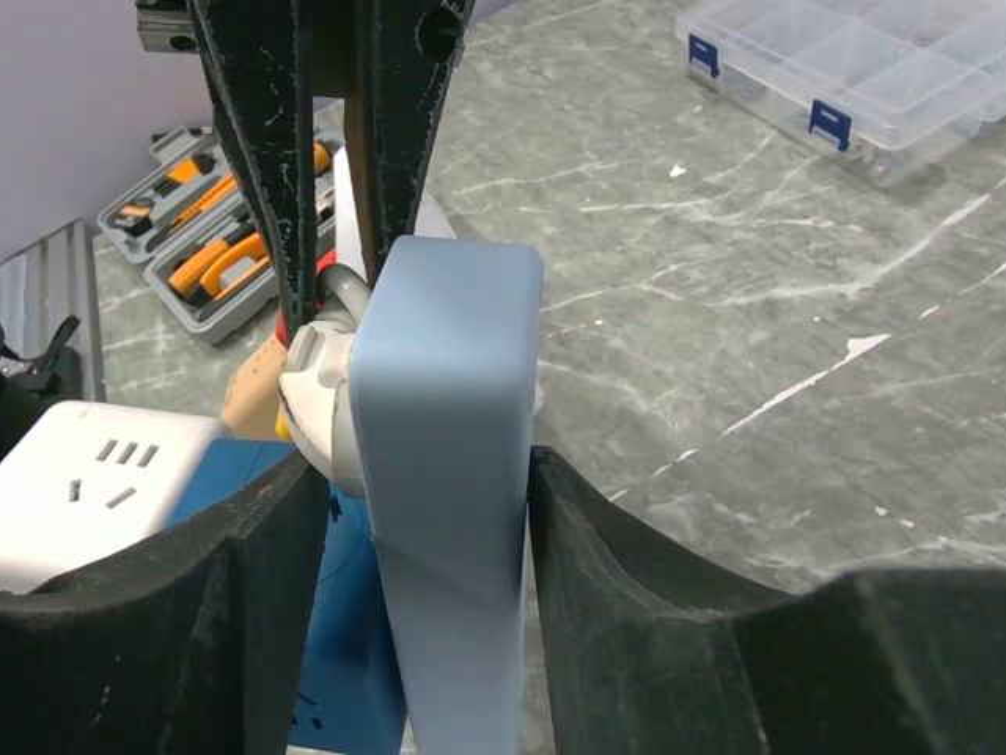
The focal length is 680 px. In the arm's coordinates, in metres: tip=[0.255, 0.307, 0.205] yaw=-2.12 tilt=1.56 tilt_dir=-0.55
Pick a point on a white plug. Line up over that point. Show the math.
White plug: at (79, 494)
Spot straight below the gripper: (575, 692)
Offset right in the image ≈ -0.094 m
Offset up in the image ≈ 0.007 m
Image right, in the arm's axes = (cos(yaw), sin(yaw)) = (cos(-2.12), sin(-2.12)) = (-0.522, -0.853)
Image up, in the arm's axes = (-sin(yaw), cos(yaw)) = (0.853, -0.522)
Move = offset right * image right + offset up * image up = -0.094 * (-0.522, -0.853) + 0.007 * (0.853, -0.522) = (0.055, 0.077) m
Goal = tip + move = (0.255, 0.307) + (0.055, 0.077) = (0.310, 0.384) m
Length of the move = sqrt(0.055^2 + 0.077^2) = 0.095 m
Lined up to begin with (within 0.02 m)? 0.095 >= 0.02, so no
